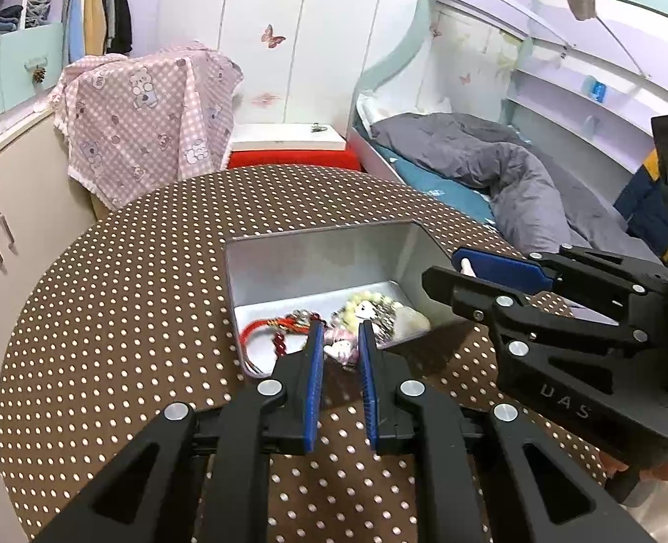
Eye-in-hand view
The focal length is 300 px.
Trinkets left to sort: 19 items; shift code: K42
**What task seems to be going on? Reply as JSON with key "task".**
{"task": "handling bracelets and trinkets in a metal box with grippers"}

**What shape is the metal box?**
Rectangular, open at the top

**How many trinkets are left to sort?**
19 items

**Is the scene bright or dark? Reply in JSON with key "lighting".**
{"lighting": "bright"}

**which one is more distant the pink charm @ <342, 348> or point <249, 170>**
Between the pink charm @ <342, 348> and point <249, 170>, the one lying at greater depth is point <249, 170>.

